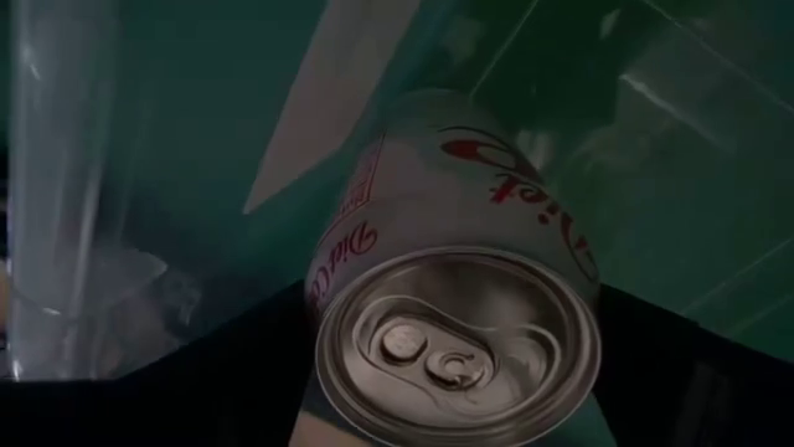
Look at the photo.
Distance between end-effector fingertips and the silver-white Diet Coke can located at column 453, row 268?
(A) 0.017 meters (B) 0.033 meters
B
